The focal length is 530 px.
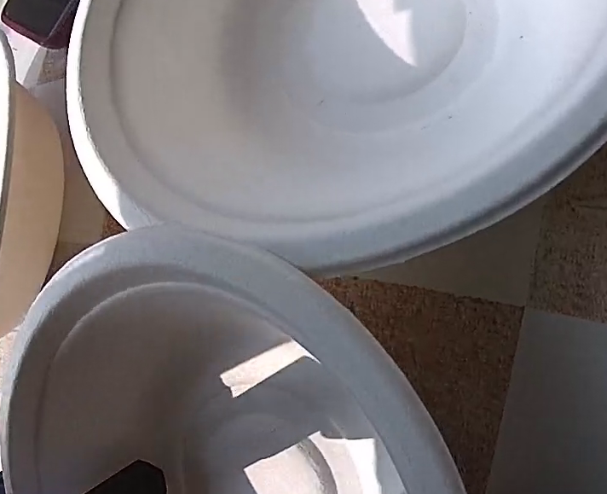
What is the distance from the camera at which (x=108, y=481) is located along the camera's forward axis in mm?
128

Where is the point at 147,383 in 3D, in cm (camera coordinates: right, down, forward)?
(-4.5, 3.5, 14.0)

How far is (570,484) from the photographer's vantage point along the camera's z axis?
0.317ft

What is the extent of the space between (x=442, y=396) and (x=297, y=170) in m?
0.063

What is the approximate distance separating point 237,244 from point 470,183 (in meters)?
0.044

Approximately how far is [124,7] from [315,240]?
0.112 meters

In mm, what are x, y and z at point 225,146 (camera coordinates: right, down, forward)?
(-21, -26, 133)

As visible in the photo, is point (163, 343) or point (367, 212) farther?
point (163, 343)

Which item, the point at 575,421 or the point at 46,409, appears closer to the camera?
the point at 575,421

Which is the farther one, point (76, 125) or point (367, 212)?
point (76, 125)

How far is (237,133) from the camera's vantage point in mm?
136

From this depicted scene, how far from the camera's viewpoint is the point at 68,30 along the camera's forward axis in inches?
7.25

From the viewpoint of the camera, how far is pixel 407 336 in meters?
0.117

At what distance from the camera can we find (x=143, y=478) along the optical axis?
0.432 ft

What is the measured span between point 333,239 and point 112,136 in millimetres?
73

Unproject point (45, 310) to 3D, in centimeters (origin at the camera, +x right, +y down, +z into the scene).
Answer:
(-6.7, 1.2, 12.3)

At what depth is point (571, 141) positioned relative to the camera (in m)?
0.070

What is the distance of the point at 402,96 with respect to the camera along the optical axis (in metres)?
0.123

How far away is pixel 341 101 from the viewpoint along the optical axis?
0.425ft

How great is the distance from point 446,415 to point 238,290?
2.20 inches
